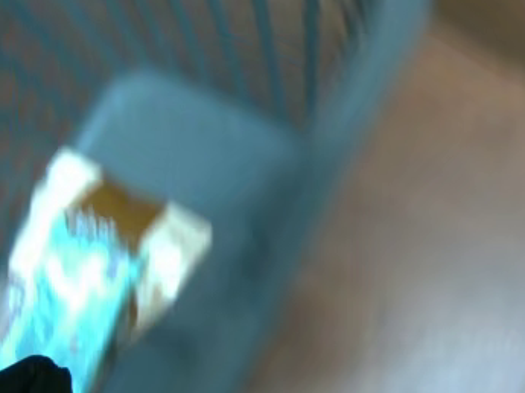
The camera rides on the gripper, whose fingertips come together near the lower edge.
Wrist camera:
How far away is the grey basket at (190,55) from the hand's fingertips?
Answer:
34.1 cm
